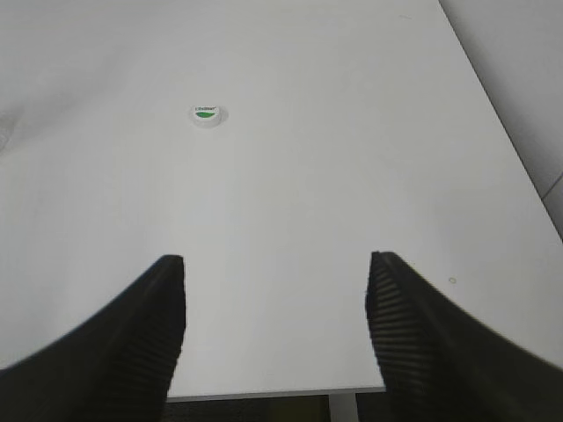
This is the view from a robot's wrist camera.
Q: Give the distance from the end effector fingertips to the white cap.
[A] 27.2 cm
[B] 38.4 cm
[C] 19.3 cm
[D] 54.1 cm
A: [B]
